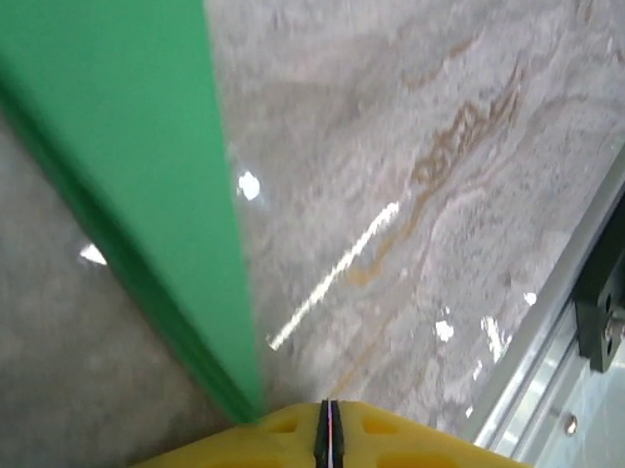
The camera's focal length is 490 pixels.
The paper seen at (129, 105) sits 0.060m from the camera.
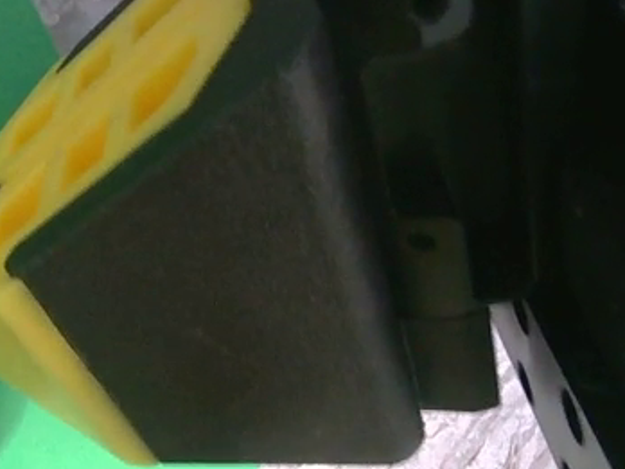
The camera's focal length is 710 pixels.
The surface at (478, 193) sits 0.073m from the camera.
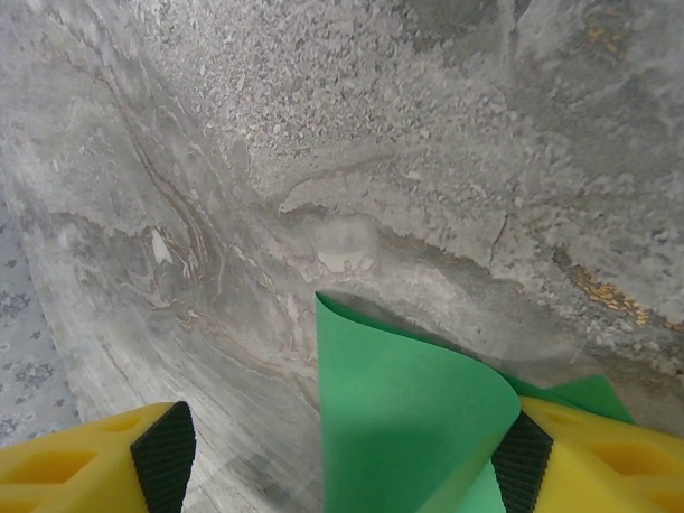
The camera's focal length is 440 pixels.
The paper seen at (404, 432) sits 0.120m from the camera.
